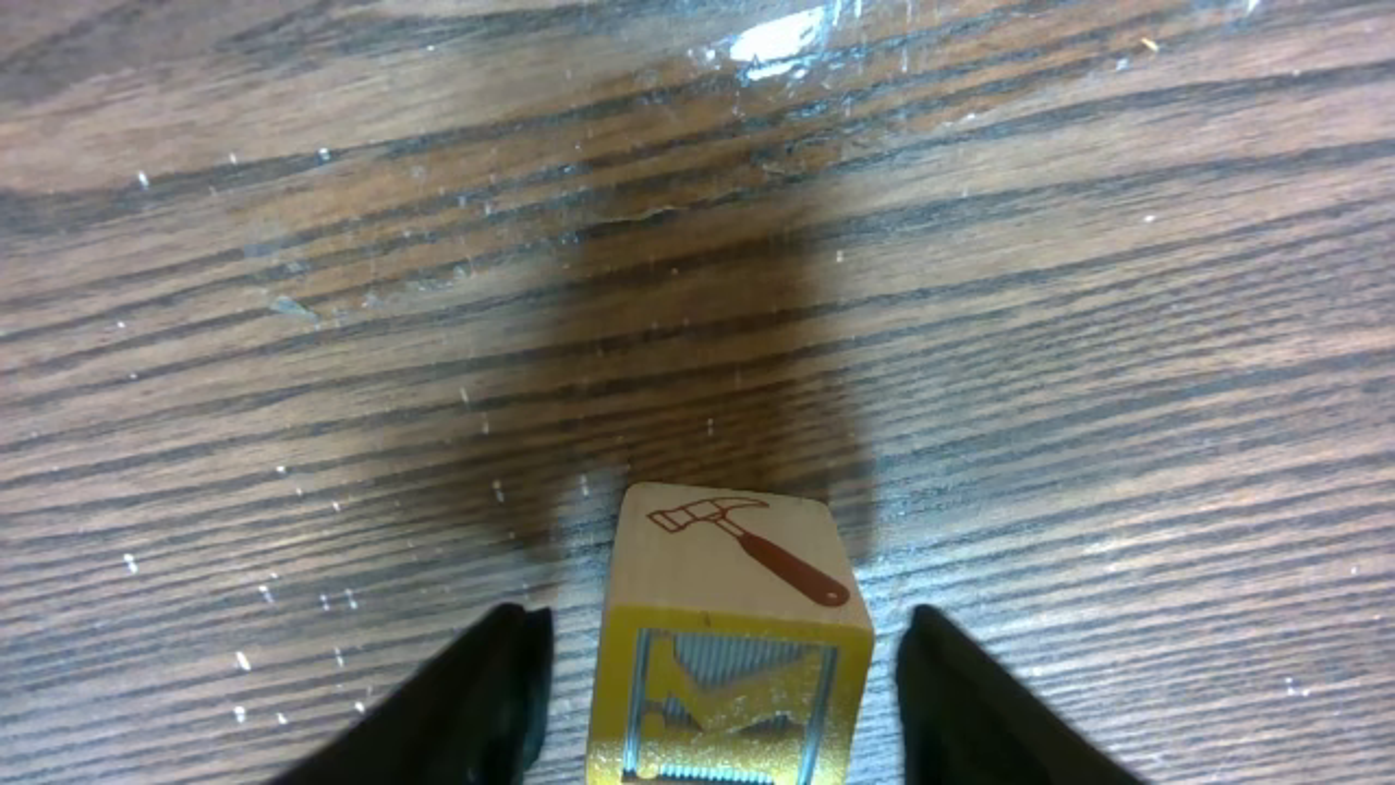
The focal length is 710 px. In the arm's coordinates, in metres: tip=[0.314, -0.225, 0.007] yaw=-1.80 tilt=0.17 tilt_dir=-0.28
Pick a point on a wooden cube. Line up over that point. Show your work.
Wooden cube: at (731, 633)
Spot straight below the gripper: (692, 644)
Gap right in the picture ≈ 0.004 m
Gap up in the picture ≈ 0.012 m
Picture right, in the arm's axes = (cos(yaw), sin(yaw)) = (cos(-1.80), sin(-1.80)) = (-0.227, -0.974)
Picture up, in the arm's axes = (-sin(yaw), cos(yaw)) = (0.974, -0.227)
Move = gap right × picture right + gap up × picture up = 0.004 × (-0.227, -0.974) + 0.012 × (0.974, -0.227) = (0.011, -0.007) m
Target = tip + move = (0.314, -0.225) + (0.011, -0.007) = (0.325, -0.232) m
Distance to move = √(0.011² + (-0.007)²) = 0.013 m
Lined up to begin with (within 0.02 m)? 0.013 < 0.02, so yes
